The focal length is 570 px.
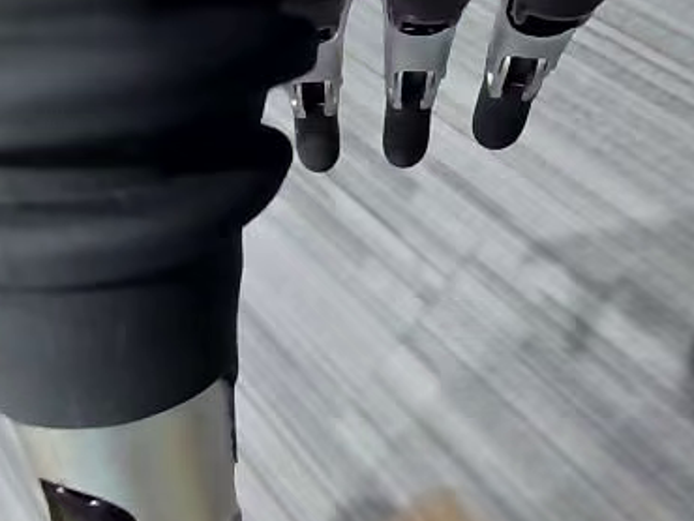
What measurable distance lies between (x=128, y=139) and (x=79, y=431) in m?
0.032

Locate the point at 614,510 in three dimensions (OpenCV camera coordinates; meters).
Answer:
(0.249, 0.235, 0.538)

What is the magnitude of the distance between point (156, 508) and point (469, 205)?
58.6 centimetres

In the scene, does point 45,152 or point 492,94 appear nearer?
point 45,152

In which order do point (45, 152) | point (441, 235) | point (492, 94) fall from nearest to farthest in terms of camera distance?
point (45, 152)
point (492, 94)
point (441, 235)

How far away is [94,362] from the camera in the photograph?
0.057 m

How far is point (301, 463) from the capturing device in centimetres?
69.9

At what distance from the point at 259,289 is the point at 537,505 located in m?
0.407

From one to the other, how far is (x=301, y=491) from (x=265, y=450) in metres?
0.070

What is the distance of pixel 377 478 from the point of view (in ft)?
2.128

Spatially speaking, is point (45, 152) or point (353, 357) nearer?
point (45, 152)

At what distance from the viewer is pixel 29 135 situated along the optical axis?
47 mm

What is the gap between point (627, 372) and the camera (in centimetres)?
54.4

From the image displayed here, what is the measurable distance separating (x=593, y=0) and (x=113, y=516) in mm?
113

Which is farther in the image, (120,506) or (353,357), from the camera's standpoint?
(353,357)

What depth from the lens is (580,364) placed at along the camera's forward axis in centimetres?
56.3

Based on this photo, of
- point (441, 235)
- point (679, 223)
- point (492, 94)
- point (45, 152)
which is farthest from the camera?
point (441, 235)

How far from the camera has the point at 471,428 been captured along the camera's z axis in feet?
1.984

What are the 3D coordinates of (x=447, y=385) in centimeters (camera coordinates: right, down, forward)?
(10.8, 13.5, 62.0)

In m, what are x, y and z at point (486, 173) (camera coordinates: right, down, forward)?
(0.146, -0.092, 0.617)

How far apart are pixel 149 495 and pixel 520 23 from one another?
0.117 m

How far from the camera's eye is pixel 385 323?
66.1 cm

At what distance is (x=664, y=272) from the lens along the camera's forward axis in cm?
53.8
